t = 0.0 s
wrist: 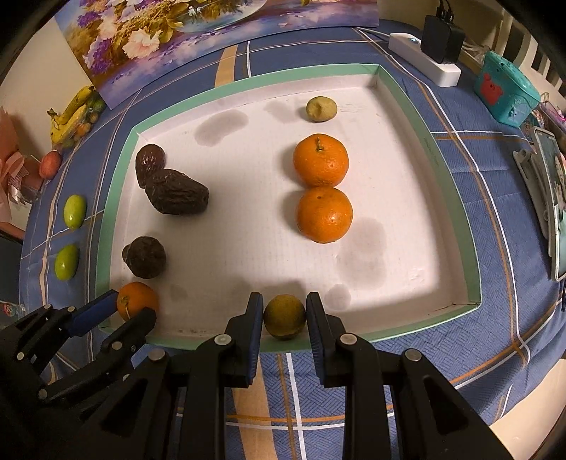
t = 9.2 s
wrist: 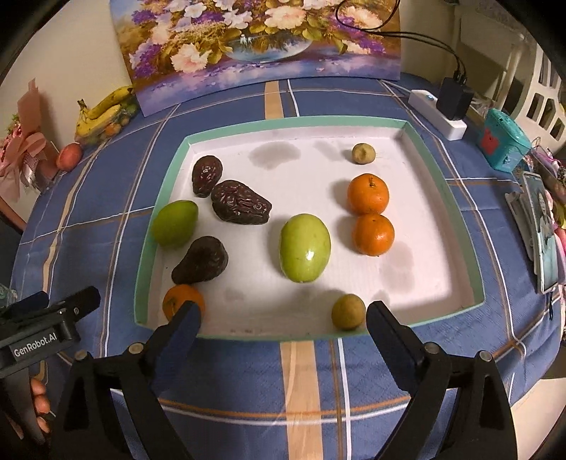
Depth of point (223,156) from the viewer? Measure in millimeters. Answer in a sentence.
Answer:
Relative to the camera, point (223,156) sits at a depth of 248 millimeters.
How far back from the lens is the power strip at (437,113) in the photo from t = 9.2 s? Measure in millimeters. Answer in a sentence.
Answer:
The camera's distance to the power strip at (437,113) in the photo from t = 9.2 s comes out to 236 millimeters.
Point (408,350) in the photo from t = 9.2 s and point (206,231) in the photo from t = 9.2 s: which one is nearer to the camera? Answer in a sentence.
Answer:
For point (408,350) in the photo from t = 9.2 s versus point (206,231) in the photo from t = 9.2 s, closer to the camera is point (408,350) in the photo from t = 9.2 s.
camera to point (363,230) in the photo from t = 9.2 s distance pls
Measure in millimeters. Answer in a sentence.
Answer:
Along the camera's viewing axis, point (363,230) in the photo from t = 9.2 s is 157 millimeters out.
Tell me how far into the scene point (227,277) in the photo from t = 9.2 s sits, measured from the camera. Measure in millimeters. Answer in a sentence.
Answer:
Seen from the camera, point (227,277) in the photo from t = 9.2 s lies at a depth of 180 millimeters.
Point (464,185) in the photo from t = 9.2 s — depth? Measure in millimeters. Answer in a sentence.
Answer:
Along the camera's viewing axis, point (464,185) in the photo from t = 9.2 s is 198 millimeters out.
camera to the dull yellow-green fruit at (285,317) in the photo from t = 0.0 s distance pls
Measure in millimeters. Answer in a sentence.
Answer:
The dull yellow-green fruit at (285,317) in the photo from t = 0.0 s has a depth from the camera of 110 millimeters.
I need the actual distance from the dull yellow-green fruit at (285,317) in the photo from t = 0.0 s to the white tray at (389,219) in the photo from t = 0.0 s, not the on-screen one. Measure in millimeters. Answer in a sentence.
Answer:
The dull yellow-green fruit at (285,317) in the photo from t = 0.0 s and the white tray at (389,219) in the photo from t = 0.0 s sit about 96 millimeters from each other.
